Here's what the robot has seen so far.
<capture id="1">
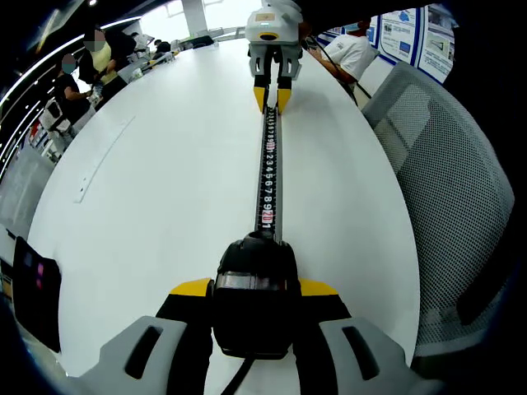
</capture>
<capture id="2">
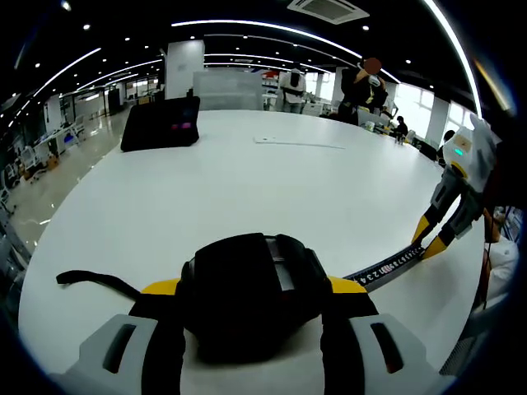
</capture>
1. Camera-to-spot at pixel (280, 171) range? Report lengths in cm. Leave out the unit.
32.4
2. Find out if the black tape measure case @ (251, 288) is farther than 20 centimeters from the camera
No
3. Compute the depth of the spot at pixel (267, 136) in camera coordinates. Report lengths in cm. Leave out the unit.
51.2
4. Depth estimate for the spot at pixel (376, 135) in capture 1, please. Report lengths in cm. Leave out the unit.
27.2
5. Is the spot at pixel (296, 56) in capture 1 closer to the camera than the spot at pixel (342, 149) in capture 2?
Yes
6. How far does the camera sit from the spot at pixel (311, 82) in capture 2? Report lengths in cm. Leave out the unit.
513.0
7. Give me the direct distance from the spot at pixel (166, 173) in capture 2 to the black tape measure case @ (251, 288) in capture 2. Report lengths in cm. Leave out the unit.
29.2
